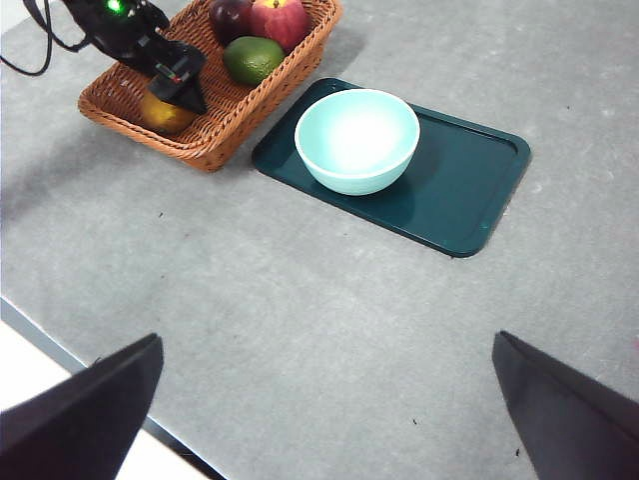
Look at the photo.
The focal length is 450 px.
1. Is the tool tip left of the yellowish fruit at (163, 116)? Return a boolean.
false
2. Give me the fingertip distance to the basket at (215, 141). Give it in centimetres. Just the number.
36.0
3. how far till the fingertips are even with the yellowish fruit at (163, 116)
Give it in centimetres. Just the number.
40.2
